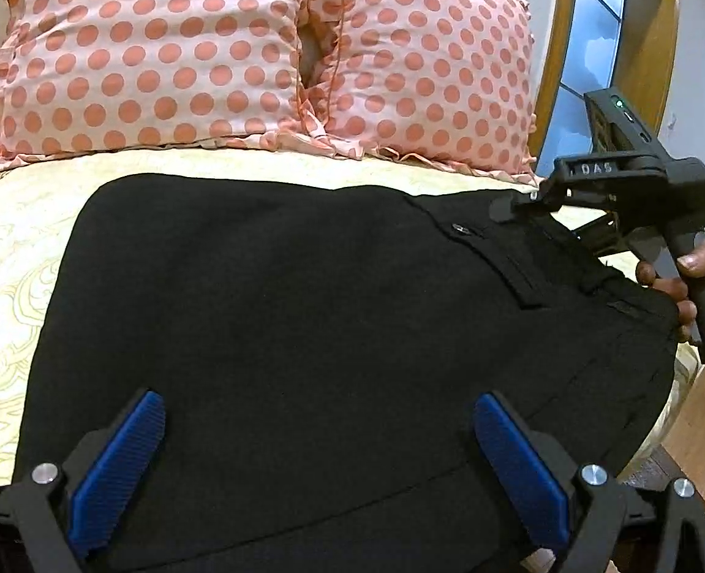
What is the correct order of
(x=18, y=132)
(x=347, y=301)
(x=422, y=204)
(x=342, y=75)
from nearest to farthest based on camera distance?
(x=347, y=301)
(x=422, y=204)
(x=18, y=132)
(x=342, y=75)

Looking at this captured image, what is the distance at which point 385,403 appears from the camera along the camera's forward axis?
0.126 m

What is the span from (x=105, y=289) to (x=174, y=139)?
34.3 cm

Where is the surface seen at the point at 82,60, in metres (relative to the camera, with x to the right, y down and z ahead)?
(-0.316, -0.277, 0.305)

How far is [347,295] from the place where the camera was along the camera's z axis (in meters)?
0.163

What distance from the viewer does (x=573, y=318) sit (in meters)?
0.182

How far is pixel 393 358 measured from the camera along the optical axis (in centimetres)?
14.3

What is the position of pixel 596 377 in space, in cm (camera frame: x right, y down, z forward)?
(11.3, 4.0, 14.3)

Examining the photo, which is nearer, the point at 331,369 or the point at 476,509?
the point at 476,509

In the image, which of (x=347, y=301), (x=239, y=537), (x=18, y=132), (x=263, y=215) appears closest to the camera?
(x=239, y=537)

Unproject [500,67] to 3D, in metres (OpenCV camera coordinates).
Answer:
(0.254, -0.364, 0.523)

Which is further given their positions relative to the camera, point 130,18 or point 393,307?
point 130,18

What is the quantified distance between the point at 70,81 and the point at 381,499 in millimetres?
505

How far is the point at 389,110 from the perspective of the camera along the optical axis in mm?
501

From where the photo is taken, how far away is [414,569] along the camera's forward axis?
0.075 meters

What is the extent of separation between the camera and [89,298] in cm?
12.2

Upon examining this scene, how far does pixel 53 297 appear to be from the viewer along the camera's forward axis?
119 mm

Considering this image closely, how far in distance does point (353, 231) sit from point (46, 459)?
0.171m

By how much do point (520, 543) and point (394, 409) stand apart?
0.207 ft

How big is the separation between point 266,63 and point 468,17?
1.107 ft

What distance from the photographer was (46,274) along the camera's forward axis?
0.163 m

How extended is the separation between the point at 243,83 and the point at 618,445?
49.7cm
